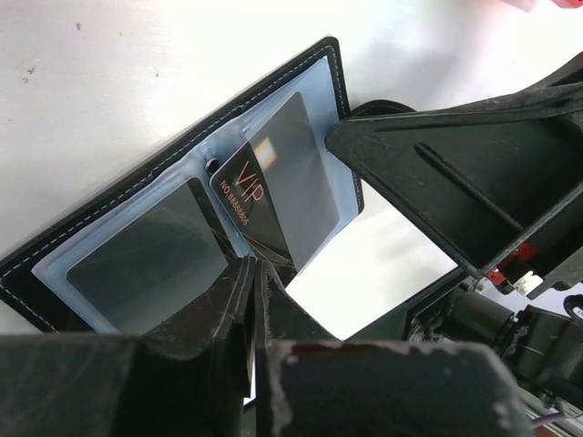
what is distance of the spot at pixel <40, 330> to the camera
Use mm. The distance from the camera to the spot at pixel <40, 330> is 124 mm.
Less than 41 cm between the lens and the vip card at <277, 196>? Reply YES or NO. YES
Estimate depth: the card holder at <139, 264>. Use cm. Looking through the camera, the card holder at <139, 264> is about 13.9 cm away.
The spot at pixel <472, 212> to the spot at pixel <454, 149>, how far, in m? The estimated distance from the spot at pixel <454, 149> to the spot at pixel <472, 212> is 0.026 m.
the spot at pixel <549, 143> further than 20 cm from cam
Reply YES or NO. NO
